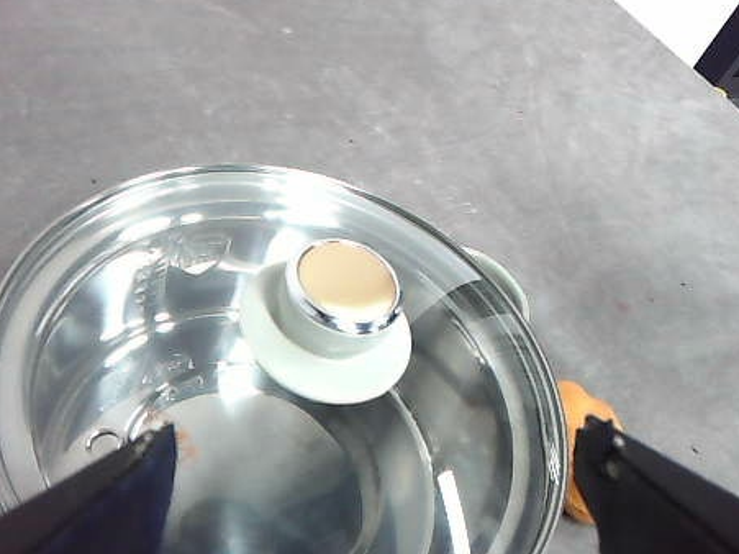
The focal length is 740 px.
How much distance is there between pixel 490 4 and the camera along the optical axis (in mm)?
928

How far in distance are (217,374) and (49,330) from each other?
11.9 cm

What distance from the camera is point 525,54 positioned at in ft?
2.857

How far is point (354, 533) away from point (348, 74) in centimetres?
47.3

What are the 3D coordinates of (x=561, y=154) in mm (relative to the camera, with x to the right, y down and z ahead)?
(194, -124, 755)

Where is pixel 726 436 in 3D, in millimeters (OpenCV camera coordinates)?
(273, 123, 567)

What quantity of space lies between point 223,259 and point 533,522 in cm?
18.4

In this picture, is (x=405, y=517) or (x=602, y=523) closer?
(x=602, y=523)

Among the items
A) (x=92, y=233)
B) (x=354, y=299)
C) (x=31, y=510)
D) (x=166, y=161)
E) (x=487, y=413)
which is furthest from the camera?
(x=166, y=161)

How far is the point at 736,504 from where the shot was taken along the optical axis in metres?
0.095

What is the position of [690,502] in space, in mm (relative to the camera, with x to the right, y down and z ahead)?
(41, 29, 95)

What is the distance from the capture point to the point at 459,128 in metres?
0.724

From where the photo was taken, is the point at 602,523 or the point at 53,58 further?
the point at 53,58

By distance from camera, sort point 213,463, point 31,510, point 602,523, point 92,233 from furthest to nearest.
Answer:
point 213,463 > point 92,233 > point 602,523 > point 31,510

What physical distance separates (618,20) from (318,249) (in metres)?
0.905

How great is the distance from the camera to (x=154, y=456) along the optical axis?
0.378 feet

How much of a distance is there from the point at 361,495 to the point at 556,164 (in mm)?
451

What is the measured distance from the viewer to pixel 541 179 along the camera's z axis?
0.715 metres

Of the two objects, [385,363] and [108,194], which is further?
[108,194]

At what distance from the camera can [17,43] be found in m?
0.589

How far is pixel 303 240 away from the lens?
0.376 metres

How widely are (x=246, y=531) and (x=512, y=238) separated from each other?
0.365m

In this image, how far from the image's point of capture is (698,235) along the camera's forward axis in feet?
2.426
